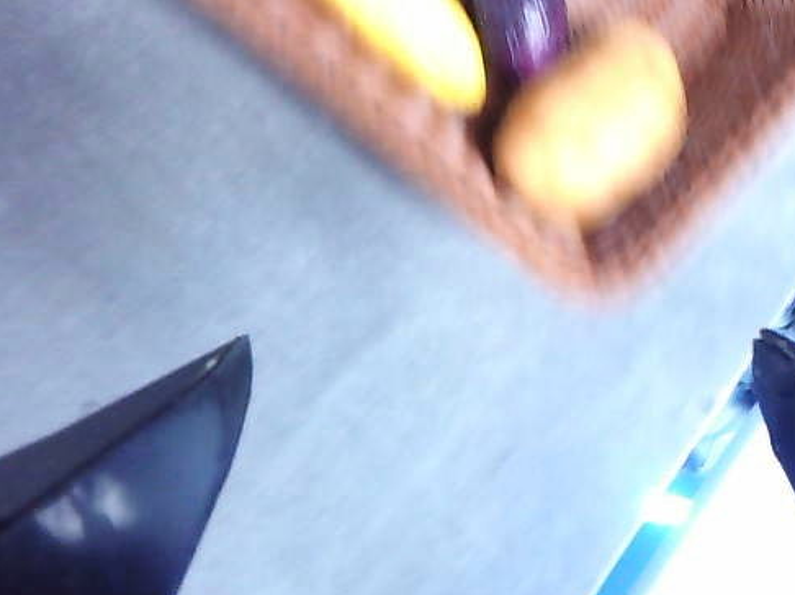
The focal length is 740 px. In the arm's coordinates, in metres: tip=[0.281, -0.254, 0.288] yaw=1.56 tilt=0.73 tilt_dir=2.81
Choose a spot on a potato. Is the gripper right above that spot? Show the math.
Potato: at (588, 133)
Where the gripper would land: (362, 423)
Error right in the picture ≈ 0.074 m
Error up in the picture ≈ 0.112 m
Picture right, in the arm's axes = (cos(yaw), sin(yaw)) = (cos(1.56), sin(1.56)) = (0.011, 1.000)
Picture up, in the arm's axes = (-sin(yaw), cos(yaw)) = (-1.000, 0.011)
Move = error right * picture right + error up * picture up = 0.074 * (0.011, 1.000) + 0.112 * (-1.000, 0.011) = (-0.111, 0.075) m
Target = tip + move = (0.281, -0.254) + (-0.111, 0.075) = (0.170, -0.179) m
Distance to move = sqrt((-0.111)^2 + 0.075^2) = 0.134 m
Lined up (within 0.02 m)? 0.134 >= 0.02, so no
